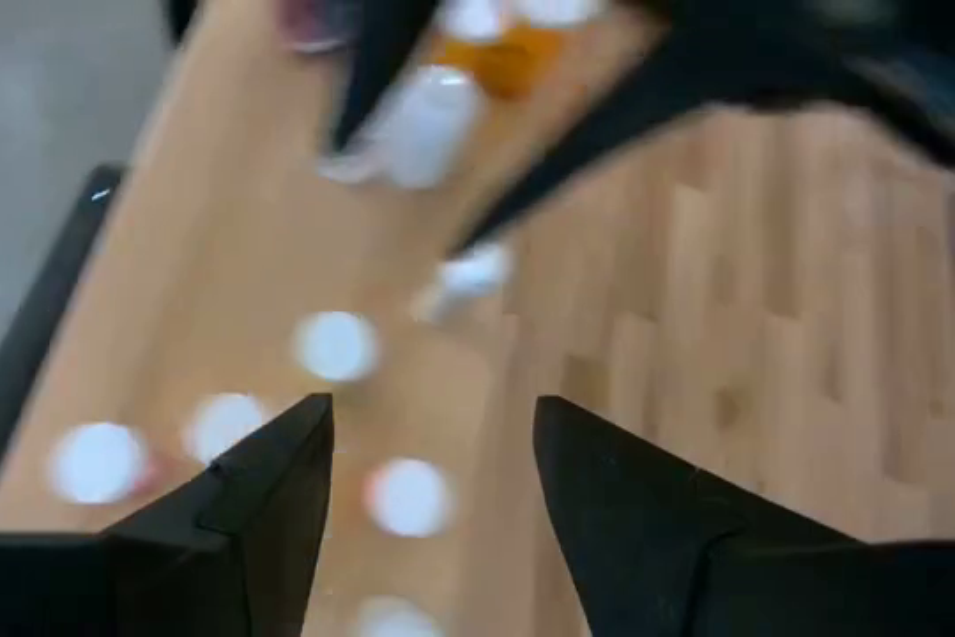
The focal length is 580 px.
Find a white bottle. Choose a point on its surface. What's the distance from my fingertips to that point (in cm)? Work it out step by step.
Where the fingertips would meet: at (446, 423), depth ≈ 11.0 cm
White bottle: at (430, 124), depth ≈ 25.6 cm
Forward = object depth - fingertip depth = 25.6 - 11.0 = 14.6 cm
Right of the fingertips ≈ 0.7 cm
Down from the fingertips ≈ -10.8 cm
Straight-line distance = √(forward² + right² + down²) = √(14.6² + 0.7² + (-10.8)²) = 18.2 cm
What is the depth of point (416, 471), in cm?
20.6
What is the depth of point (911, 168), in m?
0.59
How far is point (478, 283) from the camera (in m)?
0.22
